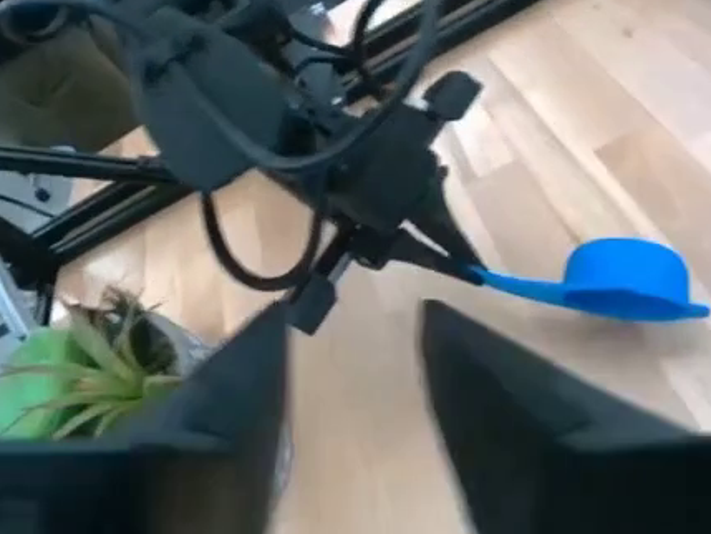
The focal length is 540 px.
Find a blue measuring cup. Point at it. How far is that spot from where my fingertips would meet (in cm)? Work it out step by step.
Where the fingertips would meet: at (366, 329), depth ≈ 10.9 cm
Blue measuring cup: at (625, 284), depth ≈ 27.0 cm
Ahead = object depth − fingertip depth = 27.0 − 10.9 = 16.1 cm
Right of the fingertips ≈ 14.8 cm
Down from the fingertips ≈ 0.5 cm
Total distance = √(ahead² + right² + down²) = √(16.1² + 14.8² + 0.5²) = 21.9 cm
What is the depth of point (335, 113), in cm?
25.2
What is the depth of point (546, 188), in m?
0.390
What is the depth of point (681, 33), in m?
0.402
